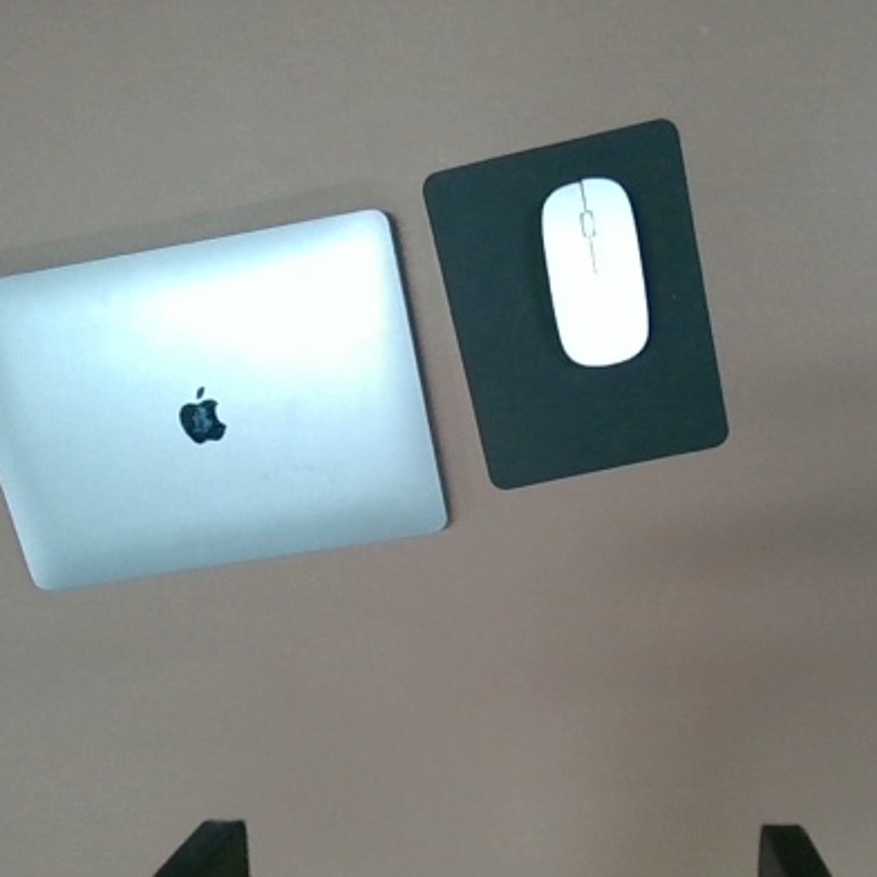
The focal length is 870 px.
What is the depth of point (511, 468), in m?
0.594
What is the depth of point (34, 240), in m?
0.562
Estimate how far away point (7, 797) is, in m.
0.669
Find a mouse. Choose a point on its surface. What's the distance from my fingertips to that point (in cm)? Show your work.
Where the fingertips would meet: pixel (503, 869), depth ≈ 16.4 cm
Mouse: pixel (587, 218), depth ≈ 53.0 cm
Forward = object depth − fingertip depth = 53.0 − 16.4 = 36.6 cm
Right of the fingertips ≈ 2.9 cm
Down from the fingertips ≈ -26.1 cm
Distance = √(forward² + right² + down²) = √(36.6² + 2.9² + (-26.1)²) = 45.0 cm
